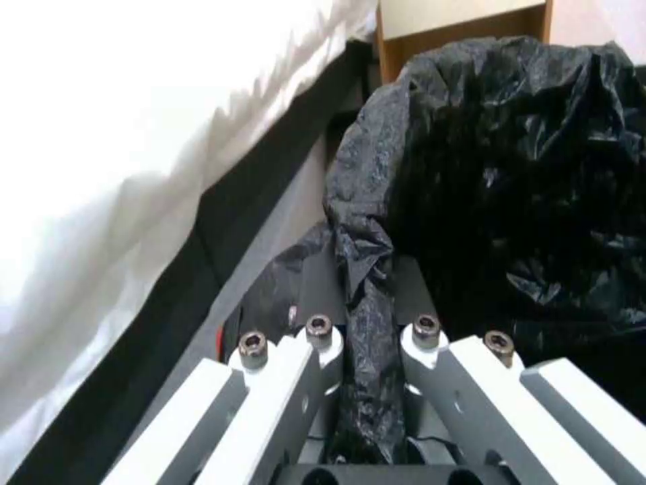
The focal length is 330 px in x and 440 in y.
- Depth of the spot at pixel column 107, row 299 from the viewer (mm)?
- about 236 mm
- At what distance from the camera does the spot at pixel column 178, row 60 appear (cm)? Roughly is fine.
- about 27 cm
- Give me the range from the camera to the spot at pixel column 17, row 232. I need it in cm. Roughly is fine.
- about 17 cm
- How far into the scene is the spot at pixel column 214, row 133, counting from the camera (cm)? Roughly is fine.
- about 31 cm
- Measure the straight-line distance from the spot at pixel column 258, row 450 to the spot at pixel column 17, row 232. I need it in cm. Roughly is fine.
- about 19 cm
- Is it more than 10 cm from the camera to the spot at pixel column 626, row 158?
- yep
